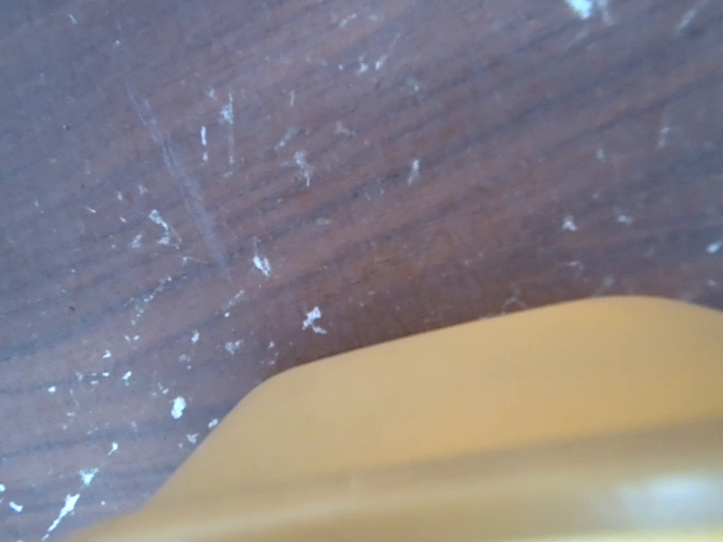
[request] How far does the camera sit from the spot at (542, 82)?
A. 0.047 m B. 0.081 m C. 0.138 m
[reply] B
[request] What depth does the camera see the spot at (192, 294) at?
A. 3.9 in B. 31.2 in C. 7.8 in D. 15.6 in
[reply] A
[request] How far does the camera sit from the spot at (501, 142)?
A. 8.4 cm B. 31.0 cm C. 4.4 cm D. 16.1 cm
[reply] A
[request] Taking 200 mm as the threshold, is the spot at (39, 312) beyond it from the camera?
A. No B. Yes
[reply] A
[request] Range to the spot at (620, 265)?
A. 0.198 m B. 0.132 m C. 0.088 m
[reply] C
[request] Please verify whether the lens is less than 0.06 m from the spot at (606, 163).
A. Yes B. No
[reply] B
